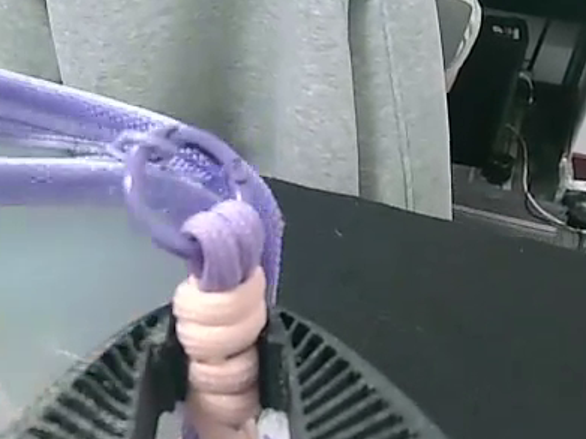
pixel column 152, row 215 distance from lens: 124 mm
pixel column 540, row 253 depth estimate: 403 mm
the grey hoodie at column 168, row 2 camera distance: 523 mm
range to pixel column 436, row 101: 565 mm
camera proximity pixel column 221, row 388 vs pixel column 516, row 207: Pixel column 221, row 388
more distant: pixel column 402, row 411 or pixel column 534, row 39: Pixel column 534, row 39
